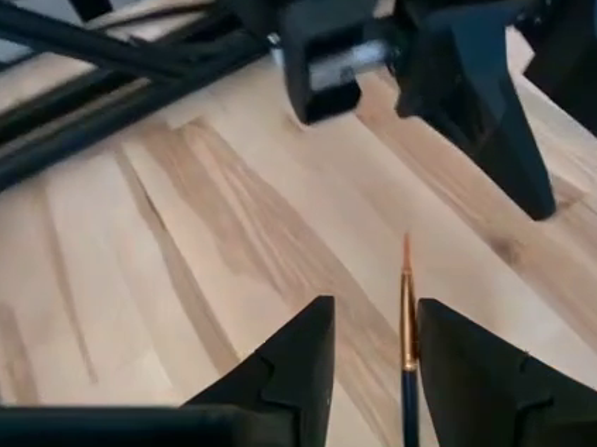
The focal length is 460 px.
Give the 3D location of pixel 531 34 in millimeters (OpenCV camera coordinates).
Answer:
(107, -87, 205)

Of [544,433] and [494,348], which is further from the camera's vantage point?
[494,348]

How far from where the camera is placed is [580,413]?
0.054m

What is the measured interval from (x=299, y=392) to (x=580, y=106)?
0.635 ft

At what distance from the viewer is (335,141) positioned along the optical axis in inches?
14.68

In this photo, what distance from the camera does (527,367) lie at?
0.067 metres

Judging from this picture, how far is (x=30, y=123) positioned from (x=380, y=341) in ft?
1.155

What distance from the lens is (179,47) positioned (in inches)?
16.11

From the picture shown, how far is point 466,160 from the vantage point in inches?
13.44

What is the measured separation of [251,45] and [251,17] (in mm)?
30

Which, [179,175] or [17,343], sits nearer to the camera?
[17,343]

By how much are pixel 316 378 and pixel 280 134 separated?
33.0 centimetres

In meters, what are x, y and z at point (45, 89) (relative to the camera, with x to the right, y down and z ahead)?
(-0.228, -0.121, 0.436)

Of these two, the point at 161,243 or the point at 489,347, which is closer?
the point at 489,347

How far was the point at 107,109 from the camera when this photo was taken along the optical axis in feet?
1.348

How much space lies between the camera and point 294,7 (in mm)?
166

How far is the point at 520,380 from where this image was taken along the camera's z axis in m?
0.063
